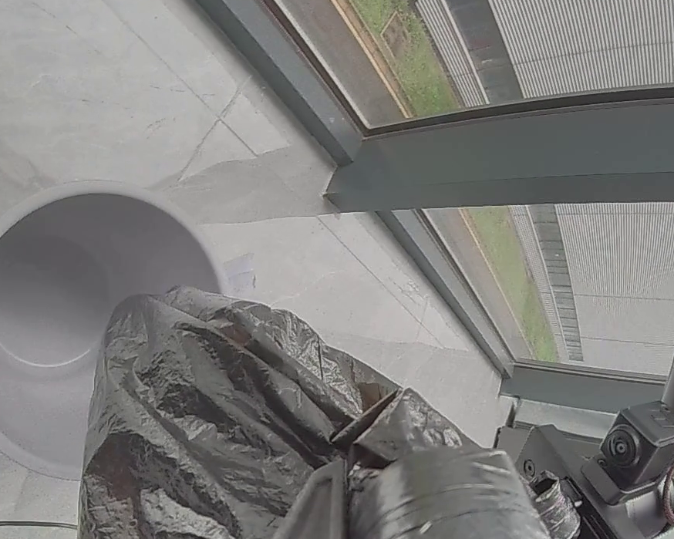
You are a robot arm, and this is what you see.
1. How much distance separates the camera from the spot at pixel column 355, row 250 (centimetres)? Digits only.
80.5
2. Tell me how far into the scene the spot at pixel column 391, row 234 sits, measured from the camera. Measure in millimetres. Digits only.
892
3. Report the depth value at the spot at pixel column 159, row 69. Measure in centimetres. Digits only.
46.5
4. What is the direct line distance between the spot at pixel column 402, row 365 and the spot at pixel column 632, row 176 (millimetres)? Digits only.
708
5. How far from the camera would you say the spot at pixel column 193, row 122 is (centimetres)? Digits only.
51.7
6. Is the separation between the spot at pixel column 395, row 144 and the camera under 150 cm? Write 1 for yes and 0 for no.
1
